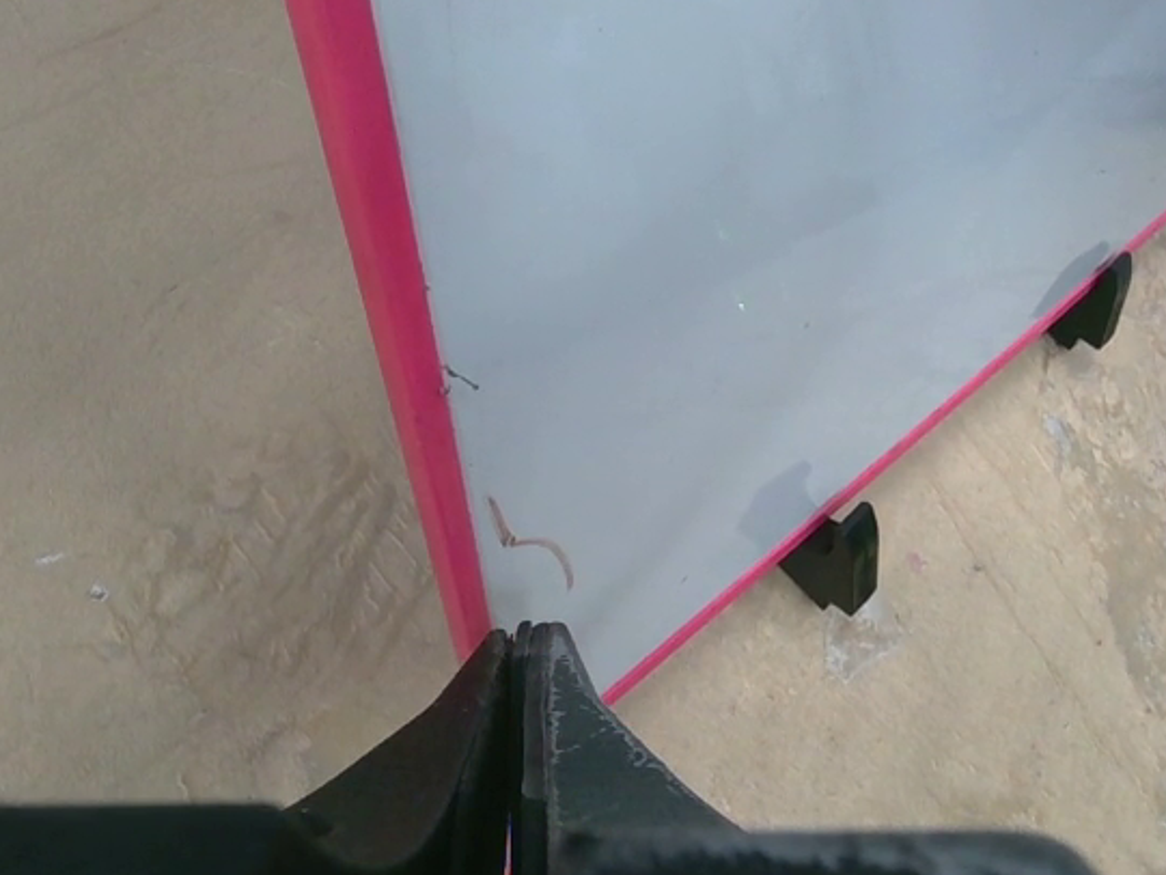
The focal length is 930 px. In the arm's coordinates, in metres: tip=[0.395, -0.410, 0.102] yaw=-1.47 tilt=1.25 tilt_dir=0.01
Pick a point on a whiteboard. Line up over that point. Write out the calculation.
Whiteboard: pixel (776, 177)
Spot straight below the gripper: (453, 720)
Offset right in the picture ≈ 0.026 m
Offset up in the picture ≈ 0.060 m
Picture right, in the arm's axes = (cos(yaw), sin(yaw)) = (cos(-1.47), sin(-1.47)) = (0.101, -0.995)
Picture up, in the arm's axes = (-sin(yaw), cos(yaw)) = (0.995, 0.101)
Move = offset right × picture right + offset up × picture up = 0.026 × (0.101, -0.995) + 0.060 × (0.995, 0.101) = (0.062, -0.020) m
New position = tip + move = (0.395, -0.410) + (0.062, -0.020) = (0.457, -0.430) m
Distance to move = √(0.062² + (-0.020)²) = 0.065 m
Lined up to begin with (within 0.02 m)? 0.065 ≥ 0.02, so no
